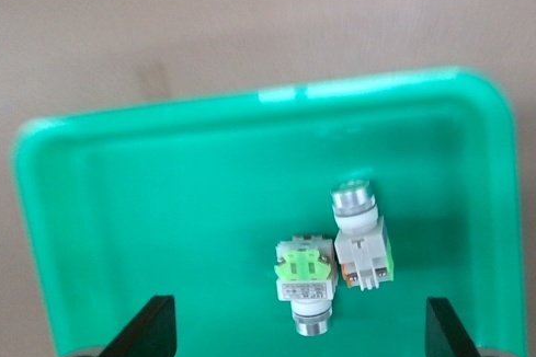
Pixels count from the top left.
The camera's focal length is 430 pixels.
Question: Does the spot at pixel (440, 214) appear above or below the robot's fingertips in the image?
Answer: above

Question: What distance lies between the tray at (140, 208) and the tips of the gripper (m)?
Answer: 0.210 m

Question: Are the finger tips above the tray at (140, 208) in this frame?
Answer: no

